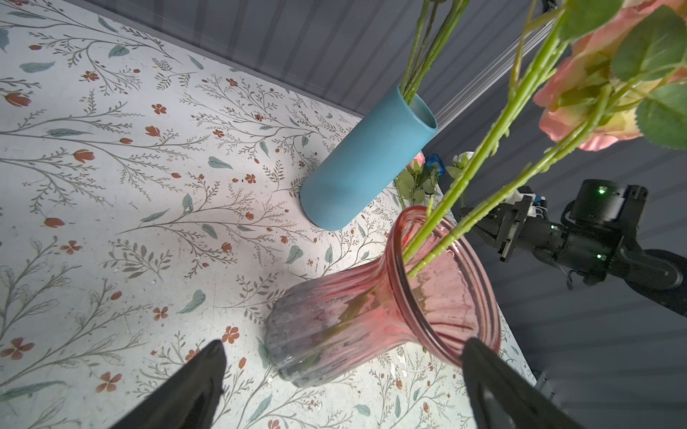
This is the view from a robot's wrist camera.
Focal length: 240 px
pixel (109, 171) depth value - 25.9cm
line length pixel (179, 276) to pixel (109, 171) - 13.2cm
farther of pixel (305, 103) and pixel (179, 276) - Pixel (305, 103)
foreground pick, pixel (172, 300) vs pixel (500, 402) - Pixel (500, 402)
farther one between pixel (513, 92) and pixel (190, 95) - Pixel (190, 95)
